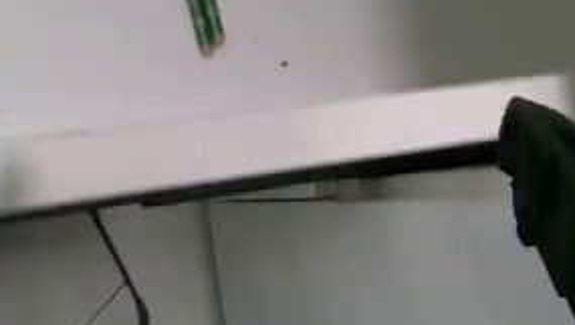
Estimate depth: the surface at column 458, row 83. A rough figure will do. Approx. 0.36 meters
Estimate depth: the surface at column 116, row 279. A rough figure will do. Approx. 0.42 meters
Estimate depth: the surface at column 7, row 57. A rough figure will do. Approx. 0.29 meters
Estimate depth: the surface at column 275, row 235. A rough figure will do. Approx. 0.45 meters
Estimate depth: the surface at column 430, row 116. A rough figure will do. Approx. 0.20 meters
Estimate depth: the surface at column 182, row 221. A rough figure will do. Approx. 0.62 meters
